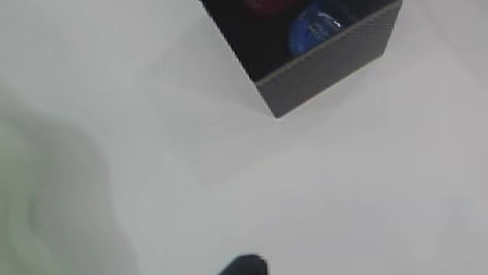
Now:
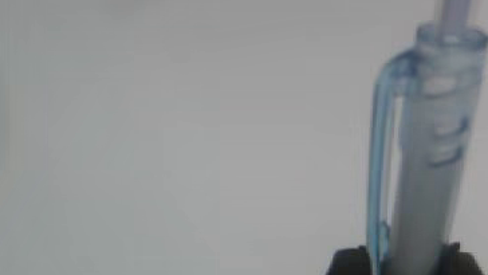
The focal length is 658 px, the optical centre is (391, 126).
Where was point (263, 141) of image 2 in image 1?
out of view
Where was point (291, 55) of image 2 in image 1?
[338, 222]
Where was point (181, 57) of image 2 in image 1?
[258, 224]
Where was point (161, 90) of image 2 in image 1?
[245, 252]
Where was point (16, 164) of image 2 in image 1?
out of view
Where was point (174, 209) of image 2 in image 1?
out of view
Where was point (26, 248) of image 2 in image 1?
out of view
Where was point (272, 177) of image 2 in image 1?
out of view
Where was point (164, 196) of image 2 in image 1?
out of view
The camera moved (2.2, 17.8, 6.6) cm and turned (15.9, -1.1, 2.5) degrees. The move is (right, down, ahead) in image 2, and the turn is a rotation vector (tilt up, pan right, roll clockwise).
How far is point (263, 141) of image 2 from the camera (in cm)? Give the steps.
In image 1: out of view, so can't triangulate
Estimated depth ≈ 25.0 cm
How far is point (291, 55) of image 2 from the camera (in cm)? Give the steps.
In image 1: (338, 222)
Lens distortion: small
Without the rotation = (338, 222) rotated by (-15.9, 1.1, -2.5) degrees = (356, 424)
Parallax in y = 424 - 55 = 369 px
Pixels from centre = 424 - 126 = 298 px
Depth = (focal length × move down - pixels from centre × move ahead) / parallax = (658 × 17.8 - 298 × 6.6) / 369 = (11712.4 - 1966.8) / 369 = 9745.6 / 369 = 26.4 cm
